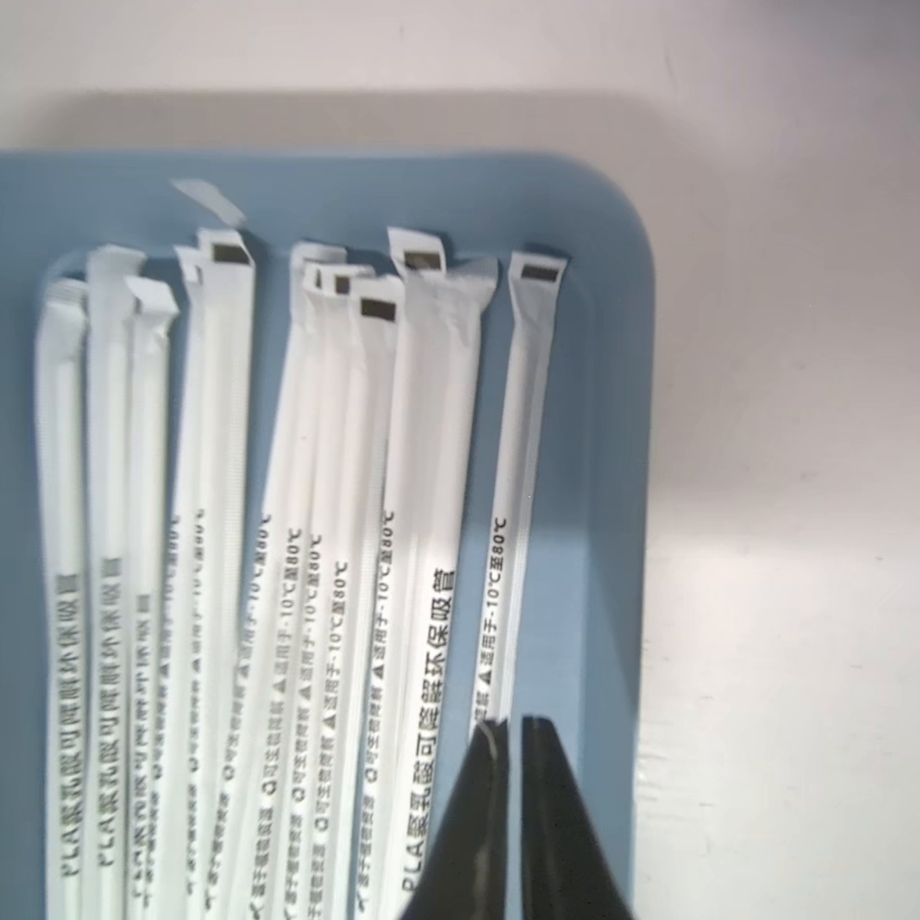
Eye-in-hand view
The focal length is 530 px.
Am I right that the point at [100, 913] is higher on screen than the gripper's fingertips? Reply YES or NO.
NO
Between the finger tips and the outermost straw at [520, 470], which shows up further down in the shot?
the finger tips
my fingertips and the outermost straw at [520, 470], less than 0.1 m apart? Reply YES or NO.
YES
